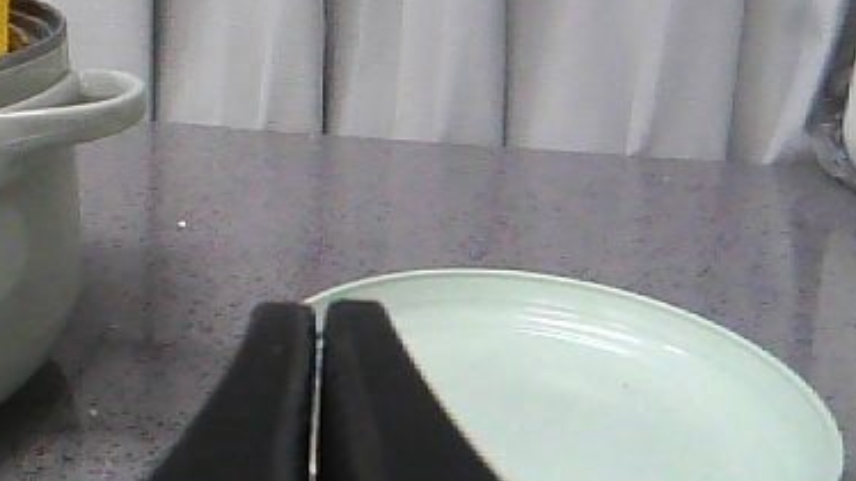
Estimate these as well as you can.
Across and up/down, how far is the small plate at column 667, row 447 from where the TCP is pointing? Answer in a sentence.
You'd go 12 cm to the right and 18 cm down.

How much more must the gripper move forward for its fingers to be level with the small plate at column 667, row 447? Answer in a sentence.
I'd say 23 cm.

